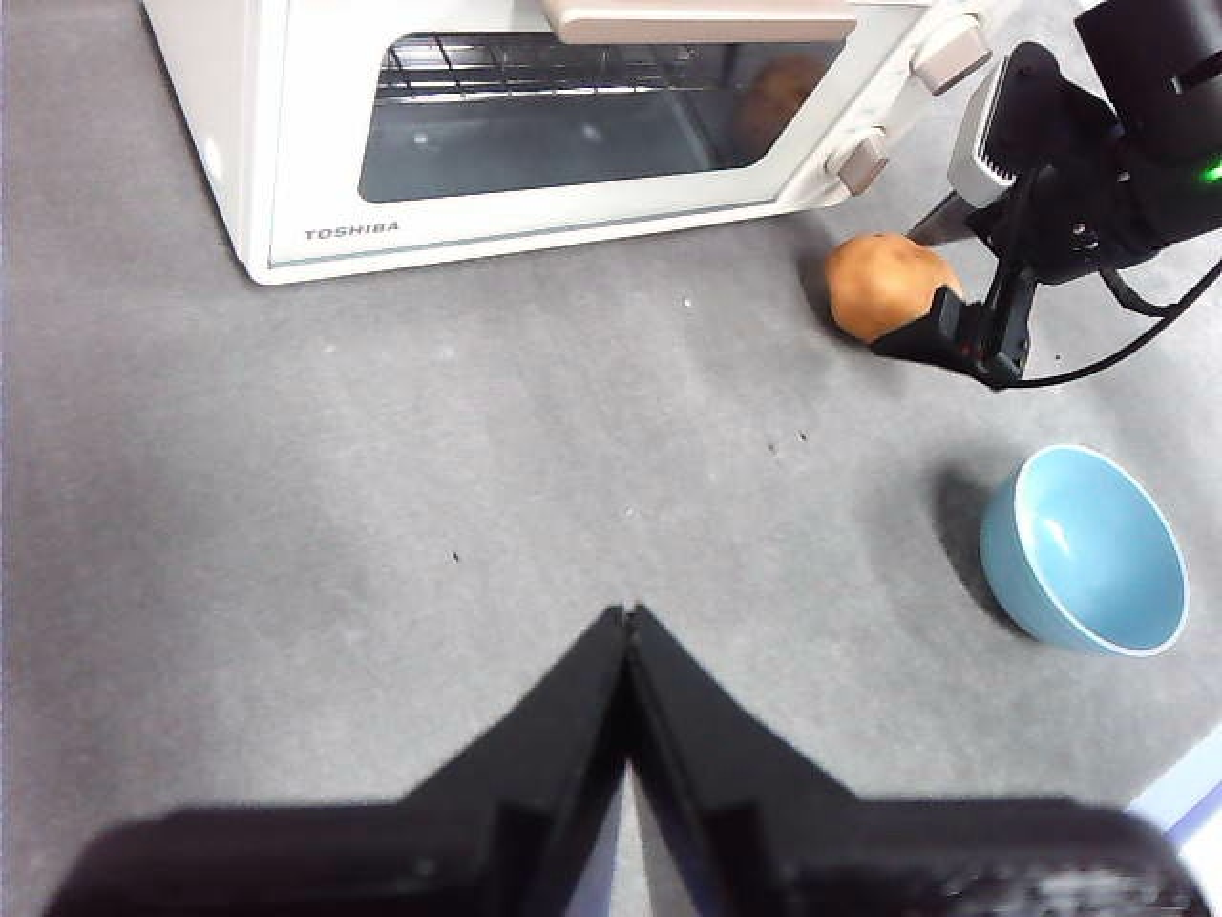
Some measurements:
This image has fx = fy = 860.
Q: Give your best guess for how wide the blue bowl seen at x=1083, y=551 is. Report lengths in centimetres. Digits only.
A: 11.6
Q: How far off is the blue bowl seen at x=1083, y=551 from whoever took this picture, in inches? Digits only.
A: 20.5
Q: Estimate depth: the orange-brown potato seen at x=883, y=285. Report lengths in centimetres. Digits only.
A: 50.1
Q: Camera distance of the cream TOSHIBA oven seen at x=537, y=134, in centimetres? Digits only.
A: 46.8
